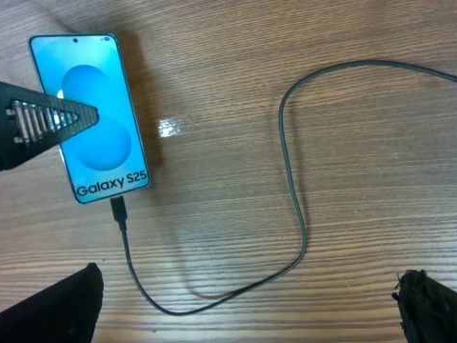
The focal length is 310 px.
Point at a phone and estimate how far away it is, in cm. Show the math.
Pixel: (77, 58)
Opposite edges: (70, 35), (116, 194)
Size in the image = √((116 − 70)² + (194 − 35)²) = 166 px
Actual size ≈ 14.4 cm
Depth = focal length × actual size ÷ size in the image = 310 × 14.4 ÷ 166 = 26.9 cm
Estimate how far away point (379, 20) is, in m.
0.263
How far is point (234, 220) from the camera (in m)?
0.330
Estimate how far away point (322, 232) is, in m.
0.318
